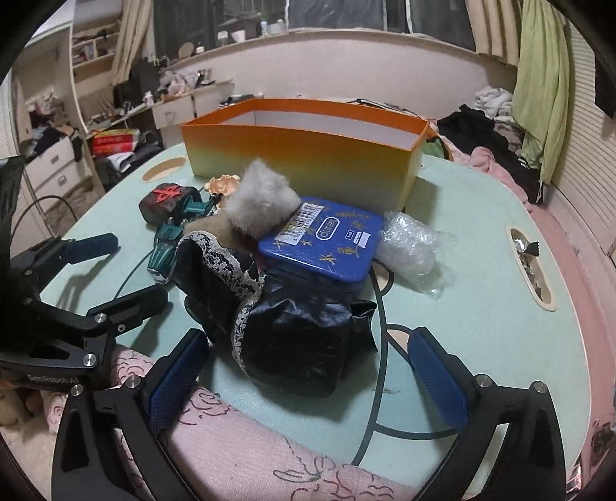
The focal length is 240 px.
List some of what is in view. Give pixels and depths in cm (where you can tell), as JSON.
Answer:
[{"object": "blue tin", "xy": [327, 243], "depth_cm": 13.3}, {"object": "black lace-trimmed pouch", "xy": [292, 339]}, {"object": "pink patterned cloth", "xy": [238, 443], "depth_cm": 6.1}, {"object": "crinkled clear wrap", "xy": [416, 247]}]

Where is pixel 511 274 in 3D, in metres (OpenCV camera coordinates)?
(0.163, 0.010, 0.138)

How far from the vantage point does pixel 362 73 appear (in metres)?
1.01

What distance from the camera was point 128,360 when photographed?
80 mm

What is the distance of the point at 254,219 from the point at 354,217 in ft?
0.21

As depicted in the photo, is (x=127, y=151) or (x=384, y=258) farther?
(x=127, y=151)

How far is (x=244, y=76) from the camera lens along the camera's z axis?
3.878 feet

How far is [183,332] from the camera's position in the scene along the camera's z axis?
0.385 ft

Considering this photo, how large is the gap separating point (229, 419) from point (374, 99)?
1.50 metres

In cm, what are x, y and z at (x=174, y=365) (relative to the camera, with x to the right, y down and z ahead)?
(-5.1, 3.9, 7.5)

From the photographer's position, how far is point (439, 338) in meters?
0.11

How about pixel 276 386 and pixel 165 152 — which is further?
pixel 165 152

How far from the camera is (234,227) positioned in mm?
125

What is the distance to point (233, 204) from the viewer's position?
0.14 m

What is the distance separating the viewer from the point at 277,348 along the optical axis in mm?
78

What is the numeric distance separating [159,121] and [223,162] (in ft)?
4.94

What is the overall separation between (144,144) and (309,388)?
1.94 meters

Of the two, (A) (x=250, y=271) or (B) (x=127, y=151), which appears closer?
(A) (x=250, y=271)
